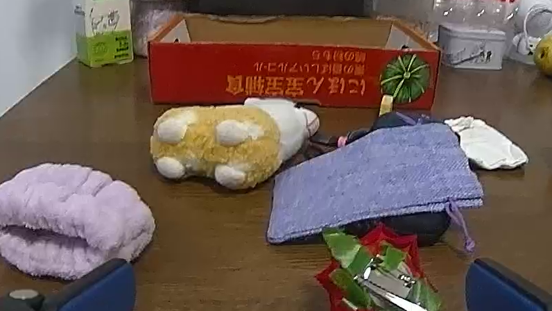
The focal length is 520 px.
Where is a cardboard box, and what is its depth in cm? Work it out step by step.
Position in the image: (336, 62)
Endpoints: (149, 58), (438, 65)
Size in pixels = √((438 - 149)² + (65 - 58)²) = 289 px
Real size ≈ 32.3 cm
Distance = focal length · real size / size in pixels = 520 · 32.3 / 289 = 58.1 cm
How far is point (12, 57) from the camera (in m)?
0.873
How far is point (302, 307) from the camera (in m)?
0.266
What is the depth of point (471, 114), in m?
0.590
